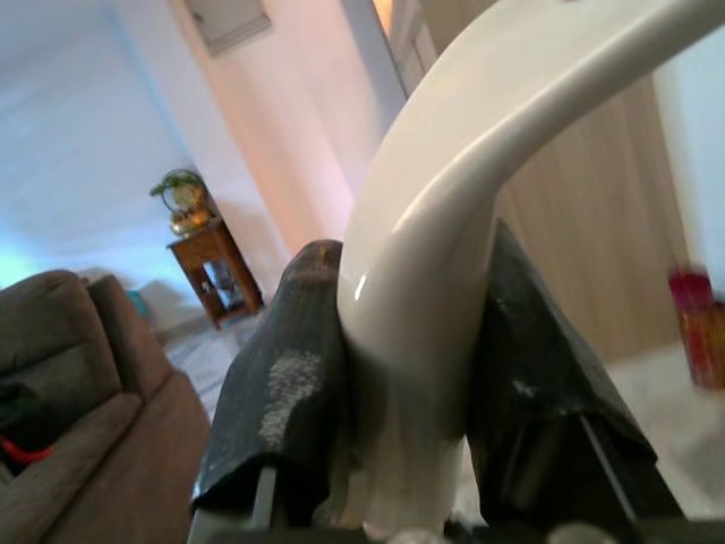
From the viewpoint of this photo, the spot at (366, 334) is 6.4 centimetres away.
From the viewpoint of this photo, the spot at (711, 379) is 109.9 centimetres away.
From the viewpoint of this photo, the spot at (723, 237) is 104.2 centimetres away.
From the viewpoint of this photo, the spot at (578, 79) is 7.7 centimetres away.
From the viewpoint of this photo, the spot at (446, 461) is 7.8 centimetres away.
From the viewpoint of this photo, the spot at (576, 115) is 8.3 centimetres away.
